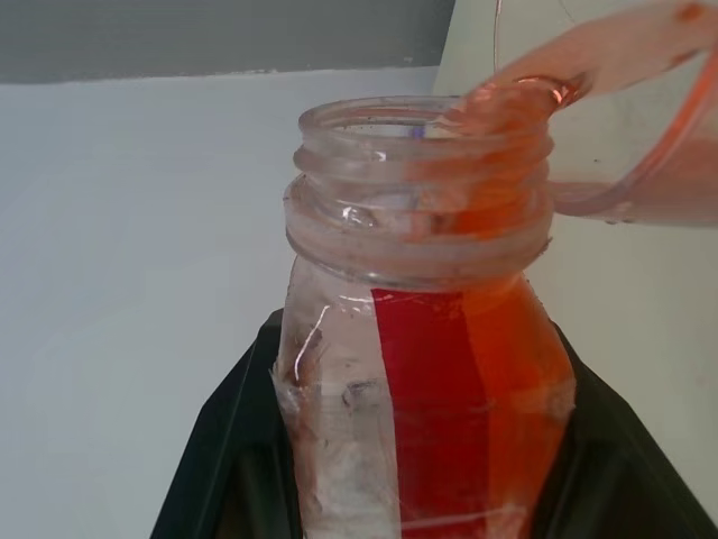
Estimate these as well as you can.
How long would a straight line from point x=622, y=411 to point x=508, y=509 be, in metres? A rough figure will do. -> Around 0.02 metres, point to point.
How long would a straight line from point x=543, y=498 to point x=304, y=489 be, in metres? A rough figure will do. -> Around 0.04 metres, point to point.
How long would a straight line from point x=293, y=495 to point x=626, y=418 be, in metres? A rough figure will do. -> Around 0.05 metres, point to point.
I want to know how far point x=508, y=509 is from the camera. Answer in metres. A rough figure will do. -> I'd estimate 0.06 metres.
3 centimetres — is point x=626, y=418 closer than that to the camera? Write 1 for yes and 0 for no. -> 0
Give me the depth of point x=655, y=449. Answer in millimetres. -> The depth is 64 millimetres.
